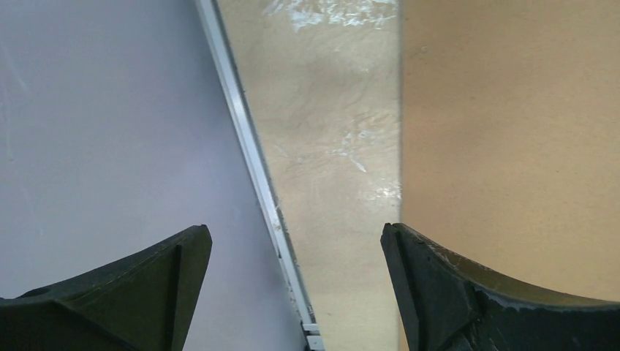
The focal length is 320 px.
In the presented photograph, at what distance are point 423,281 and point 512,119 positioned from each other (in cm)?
16.1

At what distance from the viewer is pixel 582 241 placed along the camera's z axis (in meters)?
0.230

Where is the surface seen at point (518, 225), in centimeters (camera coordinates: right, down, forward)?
(15.4, 3.5, 23.6)

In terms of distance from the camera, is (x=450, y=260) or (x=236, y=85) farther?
(x=236, y=85)

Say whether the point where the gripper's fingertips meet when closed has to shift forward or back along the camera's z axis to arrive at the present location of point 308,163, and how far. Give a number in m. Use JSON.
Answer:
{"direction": "forward", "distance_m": 0.112}

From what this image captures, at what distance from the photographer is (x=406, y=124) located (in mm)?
228

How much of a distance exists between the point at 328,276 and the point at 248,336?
9.2 centimetres

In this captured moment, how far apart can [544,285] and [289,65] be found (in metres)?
0.266

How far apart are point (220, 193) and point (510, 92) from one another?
231 mm

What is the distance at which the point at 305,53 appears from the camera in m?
0.228

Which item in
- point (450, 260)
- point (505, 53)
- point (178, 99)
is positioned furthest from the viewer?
point (178, 99)

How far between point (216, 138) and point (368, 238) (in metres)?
0.158

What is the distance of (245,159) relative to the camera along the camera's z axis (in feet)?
0.971

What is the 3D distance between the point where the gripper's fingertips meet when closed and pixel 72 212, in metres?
0.111

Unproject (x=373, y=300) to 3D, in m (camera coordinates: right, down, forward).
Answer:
(0.055, 0.113, 0.292)

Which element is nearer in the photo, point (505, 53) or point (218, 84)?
point (505, 53)

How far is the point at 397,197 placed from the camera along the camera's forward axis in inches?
9.86

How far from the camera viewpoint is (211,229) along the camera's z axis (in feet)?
0.826

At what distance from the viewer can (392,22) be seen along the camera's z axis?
20.7cm

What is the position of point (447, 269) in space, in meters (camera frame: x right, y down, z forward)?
(0.038, 0.026, 0.089)

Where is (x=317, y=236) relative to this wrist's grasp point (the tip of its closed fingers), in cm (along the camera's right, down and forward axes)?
(1.0, 2.7, 13.5)

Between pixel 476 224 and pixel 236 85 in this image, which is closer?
pixel 476 224

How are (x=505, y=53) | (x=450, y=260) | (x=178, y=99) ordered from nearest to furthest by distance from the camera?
(x=450, y=260) → (x=505, y=53) → (x=178, y=99)

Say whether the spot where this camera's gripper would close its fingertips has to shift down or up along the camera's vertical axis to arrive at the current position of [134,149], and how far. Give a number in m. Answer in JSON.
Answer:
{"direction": "up", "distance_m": 0.043}

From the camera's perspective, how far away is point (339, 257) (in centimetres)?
28.4

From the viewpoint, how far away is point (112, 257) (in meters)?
0.168

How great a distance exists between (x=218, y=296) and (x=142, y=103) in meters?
0.156
